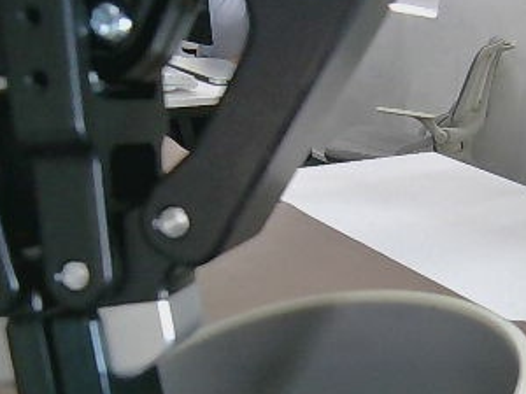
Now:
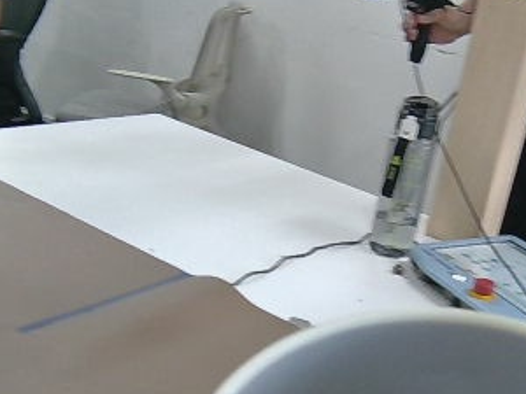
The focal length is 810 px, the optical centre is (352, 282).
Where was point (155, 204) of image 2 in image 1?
[443, 242]
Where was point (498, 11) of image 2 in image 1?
out of view
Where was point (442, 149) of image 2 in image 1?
out of view
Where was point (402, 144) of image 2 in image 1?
out of view
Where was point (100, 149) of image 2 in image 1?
[387, 188]
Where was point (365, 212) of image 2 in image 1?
out of view
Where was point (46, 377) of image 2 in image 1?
out of view
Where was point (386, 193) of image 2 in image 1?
out of view
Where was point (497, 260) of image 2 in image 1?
out of view
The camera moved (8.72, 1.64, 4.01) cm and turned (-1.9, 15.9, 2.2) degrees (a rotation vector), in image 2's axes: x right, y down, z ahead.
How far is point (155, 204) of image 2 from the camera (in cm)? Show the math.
In image 1: (443, 242)
Lens distortion: small
Without the rotation = (443, 242) rotated by (1.9, -15.9, -2.2) degrees = (214, 215)
Shift in x = 214 - 155 = 59 px
Pixels from centre = 214 - 352 = -138 px
Depth = (focal length * move right - pixels from centre * move ahead) / shift = (810 * 8.72 - (-138) * 4.01) / 59 = (7063.2 - (-553.38)) / 59 = 7616.58 / 59 = 129.1 cm
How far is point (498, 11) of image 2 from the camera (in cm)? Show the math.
In image 1: out of view, so can't triangulate
Estimated depth ≈ 119.9 cm
